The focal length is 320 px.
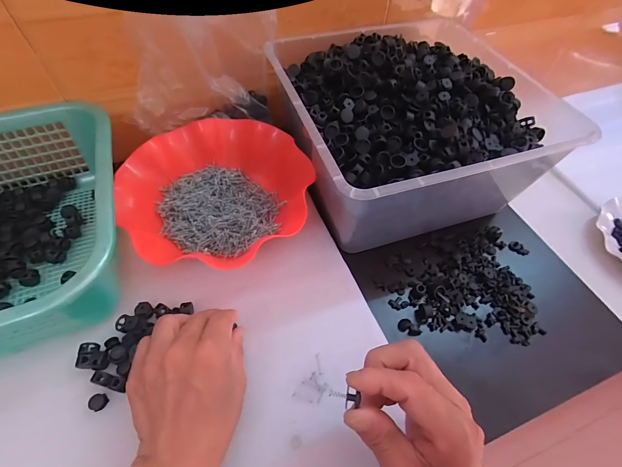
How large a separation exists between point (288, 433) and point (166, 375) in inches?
4.92

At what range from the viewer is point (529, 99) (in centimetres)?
39.5

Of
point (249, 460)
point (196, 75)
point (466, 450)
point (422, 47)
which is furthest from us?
point (422, 47)

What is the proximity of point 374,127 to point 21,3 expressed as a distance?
388 millimetres

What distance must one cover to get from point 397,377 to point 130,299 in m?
0.282

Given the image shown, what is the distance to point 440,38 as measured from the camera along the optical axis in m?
0.491

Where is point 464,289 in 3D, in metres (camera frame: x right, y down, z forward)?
(0.181, 0.066, 0.377)

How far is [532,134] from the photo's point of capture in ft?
1.225

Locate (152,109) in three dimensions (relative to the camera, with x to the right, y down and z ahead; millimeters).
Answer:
(-209, -164, 423)

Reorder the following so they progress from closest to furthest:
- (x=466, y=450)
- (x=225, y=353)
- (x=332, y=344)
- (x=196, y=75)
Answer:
(x=466, y=450)
(x=225, y=353)
(x=332, y=344)
(x=196, y=75)

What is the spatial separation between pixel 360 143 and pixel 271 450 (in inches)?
12.26

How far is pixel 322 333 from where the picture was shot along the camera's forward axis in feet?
1.092

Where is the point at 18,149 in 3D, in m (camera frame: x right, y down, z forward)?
(-0.371, -0.106, 0.407)

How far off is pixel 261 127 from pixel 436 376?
35.9cm

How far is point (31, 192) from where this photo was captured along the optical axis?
1.352ft

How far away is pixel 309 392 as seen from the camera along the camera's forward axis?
11.82 inches

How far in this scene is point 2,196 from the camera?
422 millimetres

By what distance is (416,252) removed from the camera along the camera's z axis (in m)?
0.411

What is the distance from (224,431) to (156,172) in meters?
0.316

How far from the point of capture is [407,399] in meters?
0.199

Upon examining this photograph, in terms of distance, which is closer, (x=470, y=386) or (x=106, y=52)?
(x=470, y=386)

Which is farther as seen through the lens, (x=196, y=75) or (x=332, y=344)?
(x=196, y=75)
